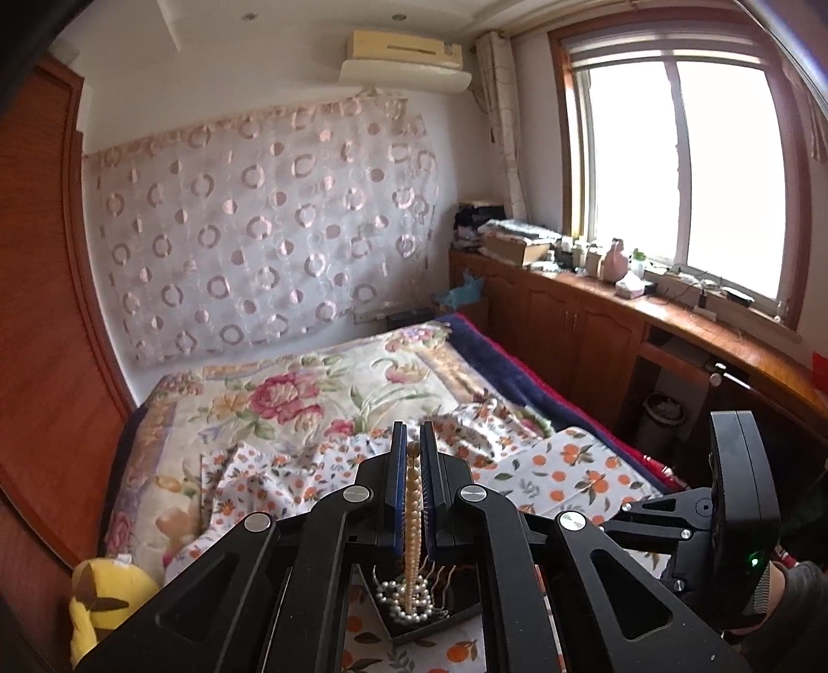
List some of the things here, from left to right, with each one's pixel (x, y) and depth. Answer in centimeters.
- patterned sheer curtain: [257, 228]; 162.6 cm
- floral bedspread: [285, 407]; 101.3 cm
- black jewelry tray: [462, 603]; 24.4 cm
- blue plastic bag: [470, 292]; 192.0 cm
- cardboard box: [516, 251]; 166.8 cm
- floral bedspread: [569, 468]; 41.3 cm
- pink vase: [615, 264]; 129.9 cm
- tissue box: [631, 287]; 116.8 cm
- trash can: [663, 415]; 119.6 cm

